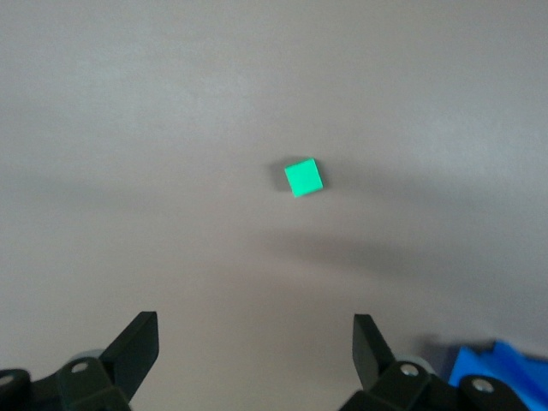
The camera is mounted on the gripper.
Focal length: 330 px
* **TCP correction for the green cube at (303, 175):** Right: 4 cm and up: 8 cm
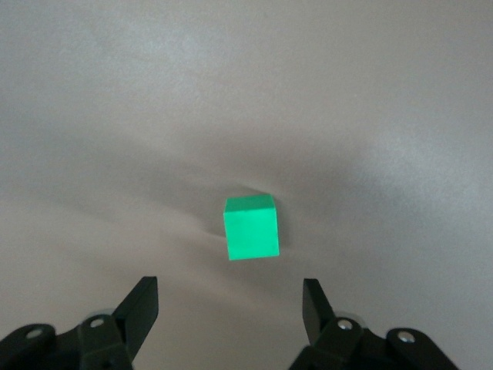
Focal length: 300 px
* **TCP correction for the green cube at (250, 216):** Right: 1 cm and up: 4 cm
